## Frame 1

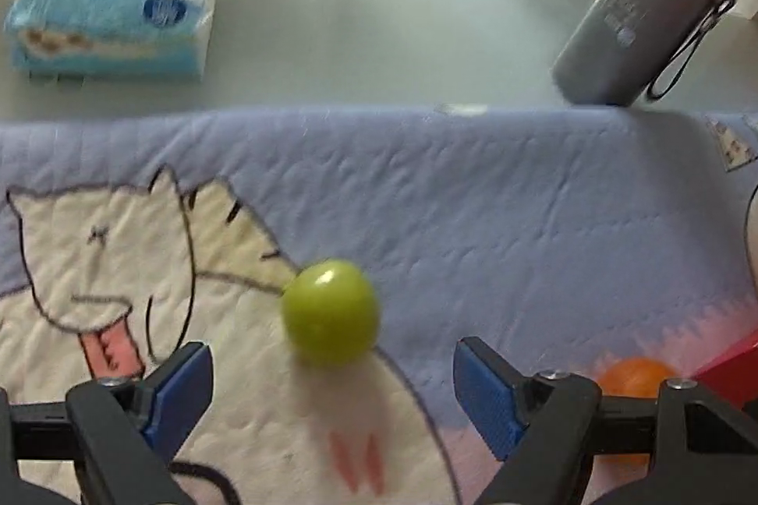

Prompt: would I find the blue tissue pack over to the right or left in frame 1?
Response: left

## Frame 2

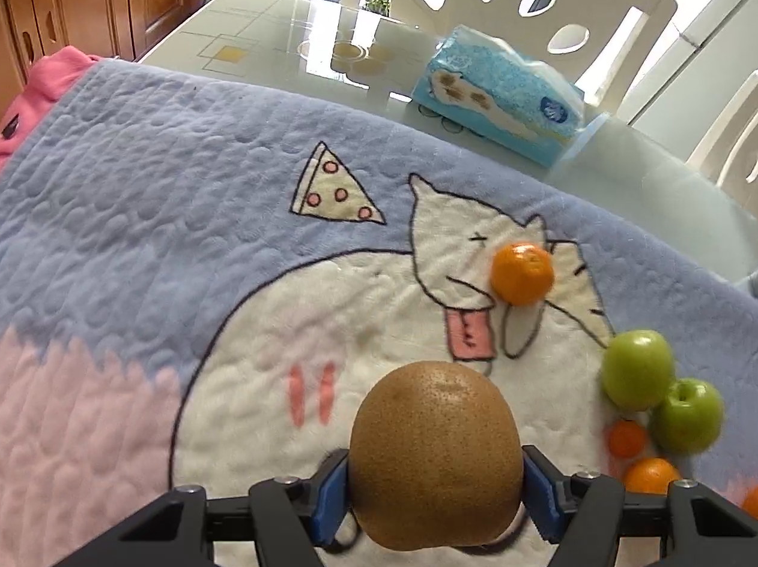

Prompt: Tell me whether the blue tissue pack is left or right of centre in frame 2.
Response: right

